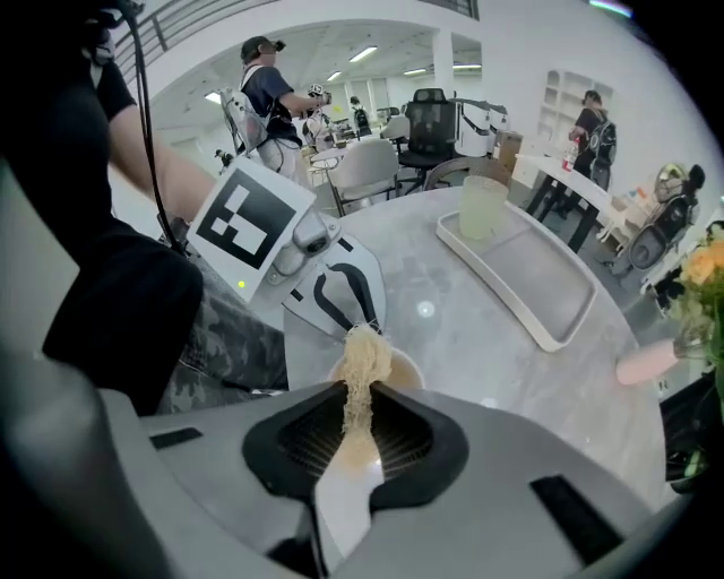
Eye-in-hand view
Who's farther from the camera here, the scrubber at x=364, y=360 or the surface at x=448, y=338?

That would be the surface at x=448, y=338.

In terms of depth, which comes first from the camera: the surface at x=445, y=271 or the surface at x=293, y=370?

That would be the surface at x=293, y=370.

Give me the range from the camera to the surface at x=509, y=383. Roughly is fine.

Roughly 170mm.

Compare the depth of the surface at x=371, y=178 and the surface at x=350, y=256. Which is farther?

I think the surface at x=371, y=178.

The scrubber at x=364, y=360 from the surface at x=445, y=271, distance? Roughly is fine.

Looks like 239mm.

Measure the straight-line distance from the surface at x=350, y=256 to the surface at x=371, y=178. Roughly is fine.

approx 1046mm

